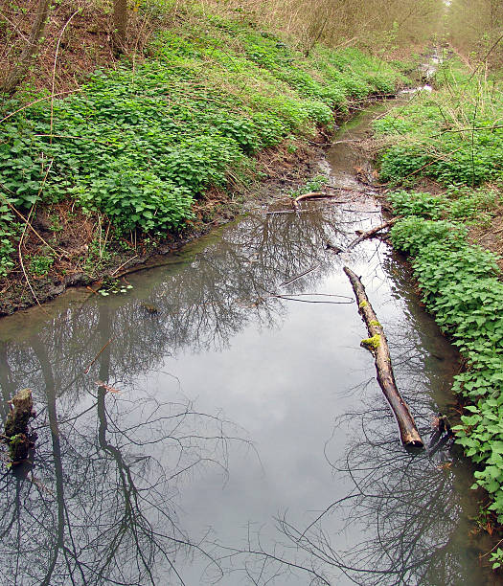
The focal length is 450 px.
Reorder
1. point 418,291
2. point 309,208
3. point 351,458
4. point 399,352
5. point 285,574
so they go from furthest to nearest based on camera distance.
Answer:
point 309,208 > point 418,291 > point 399,352 > point 351,458 > point 285,574

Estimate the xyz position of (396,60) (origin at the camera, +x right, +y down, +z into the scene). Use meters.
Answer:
(8.58, -13.77, 26.72)

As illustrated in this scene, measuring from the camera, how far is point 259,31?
54.6ft

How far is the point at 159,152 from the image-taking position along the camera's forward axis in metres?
7.61

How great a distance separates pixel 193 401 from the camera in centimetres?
446

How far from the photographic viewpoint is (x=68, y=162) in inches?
255

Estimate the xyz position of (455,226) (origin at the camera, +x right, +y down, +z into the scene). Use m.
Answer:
(2.86, -0.93, 6.32)

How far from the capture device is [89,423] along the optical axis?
13.5 ft

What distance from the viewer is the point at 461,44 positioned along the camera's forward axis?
32.6 metres

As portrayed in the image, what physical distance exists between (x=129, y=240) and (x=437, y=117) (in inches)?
340

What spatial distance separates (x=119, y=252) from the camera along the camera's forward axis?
21.1 ft

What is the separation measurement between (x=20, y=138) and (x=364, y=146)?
8420mm

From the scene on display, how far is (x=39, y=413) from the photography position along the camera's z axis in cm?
417

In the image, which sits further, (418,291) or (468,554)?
(418,291)

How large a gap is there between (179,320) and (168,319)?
14 centimetres

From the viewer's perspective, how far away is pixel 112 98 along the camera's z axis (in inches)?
323

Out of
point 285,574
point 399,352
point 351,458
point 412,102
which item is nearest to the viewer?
point 285,574

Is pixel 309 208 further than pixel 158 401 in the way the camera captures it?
Yes

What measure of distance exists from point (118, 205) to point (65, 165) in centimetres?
99

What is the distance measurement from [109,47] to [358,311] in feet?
27.1

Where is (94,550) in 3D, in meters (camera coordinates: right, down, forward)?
(-1.11, 1.81, 3.17)

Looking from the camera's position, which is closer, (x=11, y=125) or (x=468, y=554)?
(x=468, y=554)

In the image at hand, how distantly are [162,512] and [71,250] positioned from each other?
390 centimetres
